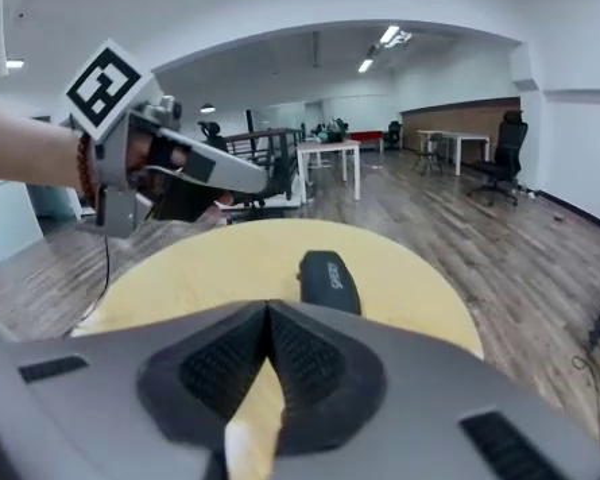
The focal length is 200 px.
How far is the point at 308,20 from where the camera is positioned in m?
1.467

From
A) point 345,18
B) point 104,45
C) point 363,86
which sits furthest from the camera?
point 363,86

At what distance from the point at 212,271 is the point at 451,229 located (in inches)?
85.87

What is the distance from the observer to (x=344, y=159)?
11.587ft

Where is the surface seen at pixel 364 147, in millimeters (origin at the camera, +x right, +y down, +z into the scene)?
(2108, -2799, 5919)

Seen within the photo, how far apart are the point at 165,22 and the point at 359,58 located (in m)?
5.003

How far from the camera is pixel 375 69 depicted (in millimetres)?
4475

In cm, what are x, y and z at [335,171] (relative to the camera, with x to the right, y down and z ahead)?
(79.6, -145.9, 429.9)

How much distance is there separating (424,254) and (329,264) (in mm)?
1583

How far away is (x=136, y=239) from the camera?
6.759 feet

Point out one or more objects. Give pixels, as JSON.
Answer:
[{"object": "glasses case", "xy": [326, 278]}]

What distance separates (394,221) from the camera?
6.844 ft

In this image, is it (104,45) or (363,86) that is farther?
(363,86)

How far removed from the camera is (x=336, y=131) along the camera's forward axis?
2.424 metres

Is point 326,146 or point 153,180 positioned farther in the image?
point 326,146

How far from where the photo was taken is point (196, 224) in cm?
236.2

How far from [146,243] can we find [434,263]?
2.809 metres

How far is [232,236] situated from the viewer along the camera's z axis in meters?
0.481
